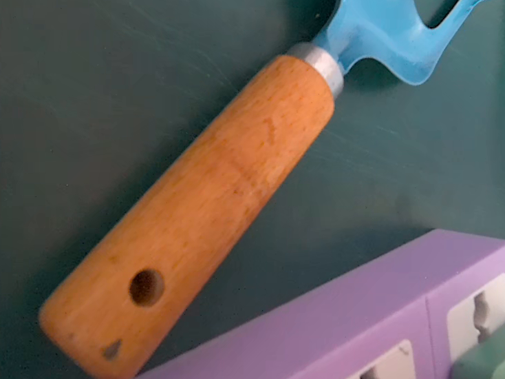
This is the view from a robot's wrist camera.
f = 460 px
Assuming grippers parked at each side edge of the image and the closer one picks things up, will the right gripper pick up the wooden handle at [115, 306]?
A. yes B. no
B

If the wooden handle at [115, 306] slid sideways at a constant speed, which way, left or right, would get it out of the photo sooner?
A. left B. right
A

